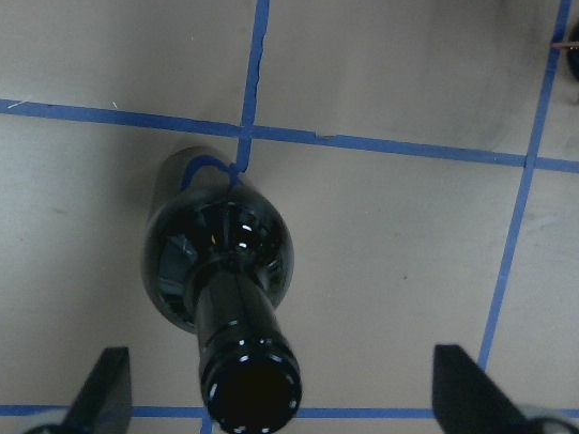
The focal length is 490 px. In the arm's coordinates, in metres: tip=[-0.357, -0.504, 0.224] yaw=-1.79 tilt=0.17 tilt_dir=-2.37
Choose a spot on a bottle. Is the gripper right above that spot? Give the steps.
Bottle: pixel (218, 254)
Going straight down, the gripper lands at: (277, 356)
Gap right in the picture ≈ -0.015 m
Gap up in the picture ≈ 0.019 m
Picture right, in the arm's axes = (cos(yaw), sin(yaw)) = (cos(-1.79), sin(-1.79)) = (-0.217, -0.976)
Picture up, in the arm's axes = (-sin(yaw), cos(yaw)) = (0.976, -0.217)
Move = gap right × picture right + gap up × picture up = -0.015 × (-0.217, -0.976) + 0.019 × (0.976, -0.217) = (0.022, 0.011) m
Goal = tip + move = (-0.357, -0.504) + (0.022, 0.011) = (-0.335, -0.493) m
Distance to move = √(0.022² + 0.011²) = 0.025 m
Lined up (within 0.02 m)? 0.025 ≥ 0.02, so no
